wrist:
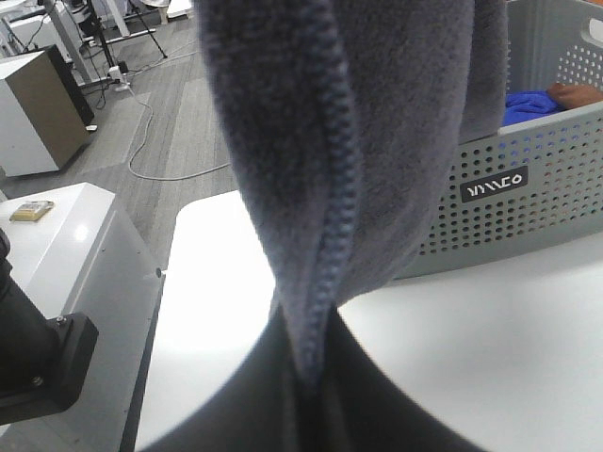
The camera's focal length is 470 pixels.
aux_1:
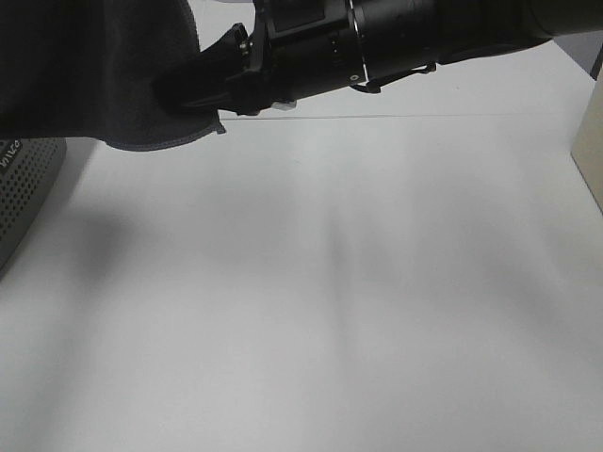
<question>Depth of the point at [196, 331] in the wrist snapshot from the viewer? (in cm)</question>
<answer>42.5cm</answer>
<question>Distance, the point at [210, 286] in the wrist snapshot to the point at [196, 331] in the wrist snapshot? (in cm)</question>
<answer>4.9cm</answer>
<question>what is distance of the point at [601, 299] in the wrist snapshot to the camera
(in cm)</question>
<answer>37.4cm</answer>
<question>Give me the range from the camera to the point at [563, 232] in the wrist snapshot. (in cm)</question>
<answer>40.8cm</answer>
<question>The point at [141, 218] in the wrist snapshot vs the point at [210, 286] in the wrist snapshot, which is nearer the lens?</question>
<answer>The point at [210, 286] in the wrist snapshot</answer>
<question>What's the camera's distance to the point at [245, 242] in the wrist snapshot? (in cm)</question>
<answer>49.0cm</answer>
